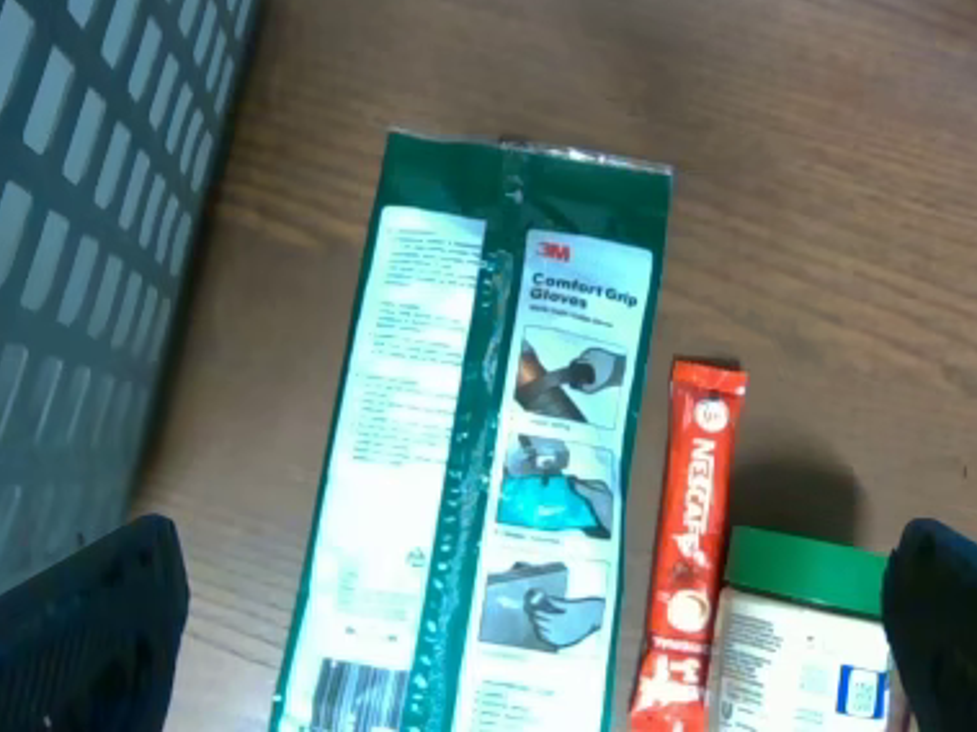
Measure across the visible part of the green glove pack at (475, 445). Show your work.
Real size: about 12.9 cm
Endpoints: (333, 429), (628, 464)
Apparent size = sqrt((628 - 333)^2 + (464 - 429)^2) = 297 px
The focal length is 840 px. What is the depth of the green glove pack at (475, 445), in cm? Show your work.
Distance from the camera = focal length * real size / apparent size = 840 * 12.9 / 297 = 36.5 cm
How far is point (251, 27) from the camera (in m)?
0.40
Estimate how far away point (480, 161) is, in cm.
40.5
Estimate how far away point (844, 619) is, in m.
0.30
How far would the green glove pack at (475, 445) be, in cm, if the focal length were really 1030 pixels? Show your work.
Distance from the camera = focal length * real size / apparent size = 1030 * 12.9 / 297 = 44.7 cm
